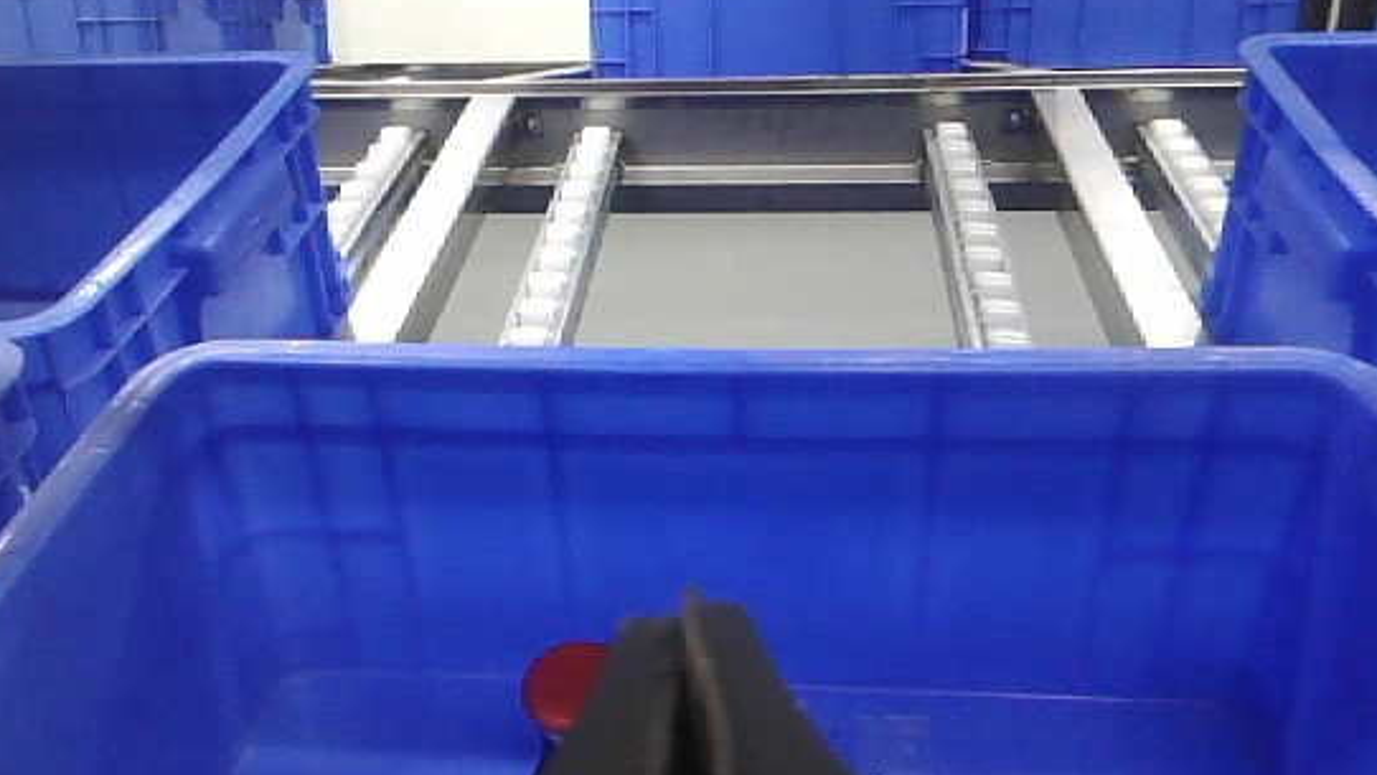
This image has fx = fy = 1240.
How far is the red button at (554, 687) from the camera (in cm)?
43.6
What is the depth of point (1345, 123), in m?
0.669
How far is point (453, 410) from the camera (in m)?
0.442
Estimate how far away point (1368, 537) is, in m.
0.391
